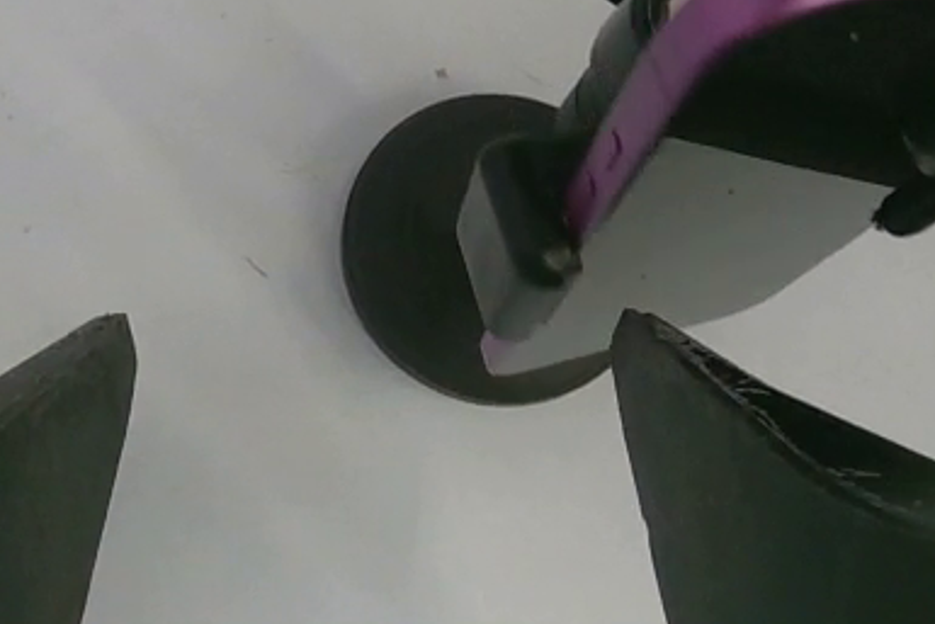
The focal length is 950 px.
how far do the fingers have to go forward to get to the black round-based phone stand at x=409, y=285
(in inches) 4.1 in
